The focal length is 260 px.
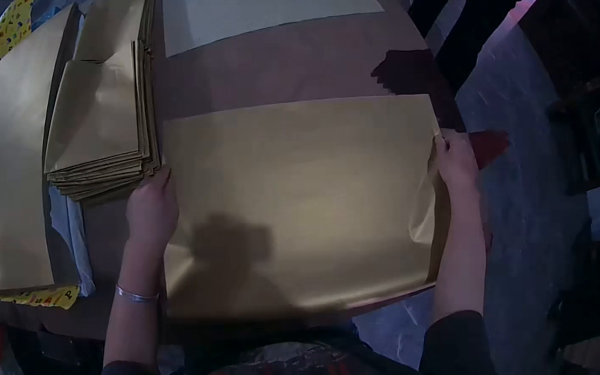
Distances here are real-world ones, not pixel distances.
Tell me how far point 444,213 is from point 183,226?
0.413 metres

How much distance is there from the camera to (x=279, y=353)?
314mm

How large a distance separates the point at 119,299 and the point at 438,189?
511 mm

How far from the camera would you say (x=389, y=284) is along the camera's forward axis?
0.368m

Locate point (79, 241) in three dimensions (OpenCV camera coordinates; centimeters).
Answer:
(-37.1, 9.8, 31.8)

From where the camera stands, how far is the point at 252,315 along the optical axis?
1.121 feet

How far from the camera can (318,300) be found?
0.358 metres

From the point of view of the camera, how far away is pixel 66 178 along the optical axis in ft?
0.938

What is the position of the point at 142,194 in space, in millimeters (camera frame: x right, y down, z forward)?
(-216, 11, 311)

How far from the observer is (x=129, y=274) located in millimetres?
278

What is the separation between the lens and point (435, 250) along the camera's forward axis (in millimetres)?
374

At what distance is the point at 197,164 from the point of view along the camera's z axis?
38.2cm

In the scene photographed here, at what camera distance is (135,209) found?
30.5 centimetres

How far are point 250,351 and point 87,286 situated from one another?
11.62 inches

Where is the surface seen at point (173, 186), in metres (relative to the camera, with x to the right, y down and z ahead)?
(-0.198, 0.000, 0.375)
